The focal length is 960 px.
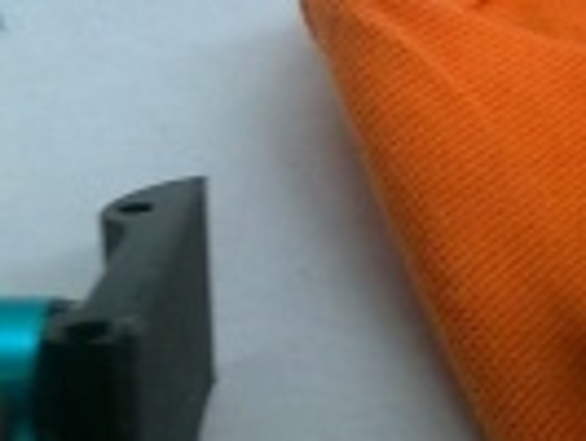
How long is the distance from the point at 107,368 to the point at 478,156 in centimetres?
5.0

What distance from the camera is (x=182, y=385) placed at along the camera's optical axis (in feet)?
0.271

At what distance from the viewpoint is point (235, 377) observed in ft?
0.359

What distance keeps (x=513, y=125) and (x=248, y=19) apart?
4.7 cm

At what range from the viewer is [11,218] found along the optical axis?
0.118 metres

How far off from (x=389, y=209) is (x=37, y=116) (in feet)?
0.165

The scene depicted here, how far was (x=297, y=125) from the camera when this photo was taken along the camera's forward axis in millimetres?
129

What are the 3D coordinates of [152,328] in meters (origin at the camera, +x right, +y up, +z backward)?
(-0.011, -0.008, -0.073)

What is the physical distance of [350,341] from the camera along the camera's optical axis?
4.43 inches

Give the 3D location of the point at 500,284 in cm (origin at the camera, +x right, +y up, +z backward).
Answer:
(2.1, -0.6, -9.6)

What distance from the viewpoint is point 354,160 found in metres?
0.123

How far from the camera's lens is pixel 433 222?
0.099m

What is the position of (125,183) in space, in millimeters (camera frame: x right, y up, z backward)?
(-21, 5, -122)

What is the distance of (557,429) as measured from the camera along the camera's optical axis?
0.090 metres

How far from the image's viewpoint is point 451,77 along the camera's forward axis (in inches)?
4.25
